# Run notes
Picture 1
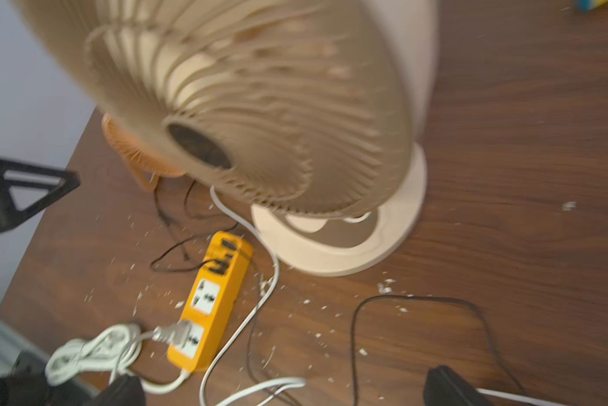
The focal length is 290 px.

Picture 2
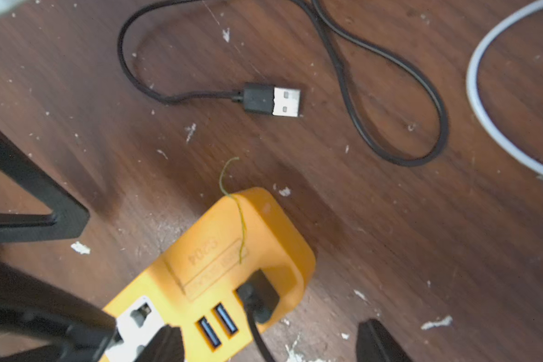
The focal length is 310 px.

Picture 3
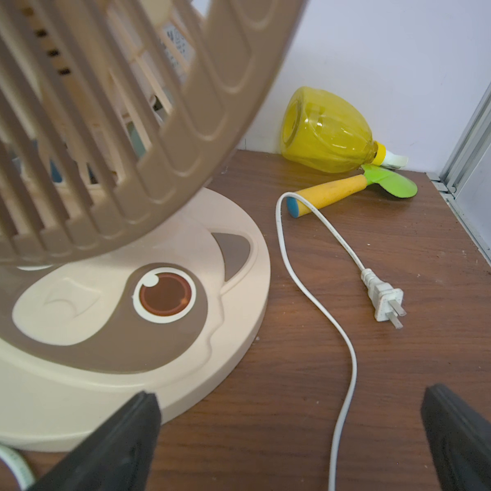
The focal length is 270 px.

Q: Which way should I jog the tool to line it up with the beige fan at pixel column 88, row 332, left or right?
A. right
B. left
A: B. left
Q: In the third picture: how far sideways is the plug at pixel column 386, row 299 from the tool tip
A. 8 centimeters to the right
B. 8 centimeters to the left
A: A. 8 centimeters to the right
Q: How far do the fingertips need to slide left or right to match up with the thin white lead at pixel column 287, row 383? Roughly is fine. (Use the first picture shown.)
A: 2 centimeters to the right
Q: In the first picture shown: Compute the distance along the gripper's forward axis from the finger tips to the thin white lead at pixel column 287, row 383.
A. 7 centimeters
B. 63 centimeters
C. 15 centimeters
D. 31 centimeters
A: C. 15 centimeters
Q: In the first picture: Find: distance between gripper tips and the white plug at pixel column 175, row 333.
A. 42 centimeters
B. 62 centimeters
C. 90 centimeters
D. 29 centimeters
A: D. 29 centimeters
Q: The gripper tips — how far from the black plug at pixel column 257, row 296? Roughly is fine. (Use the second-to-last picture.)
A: 2 centimeters
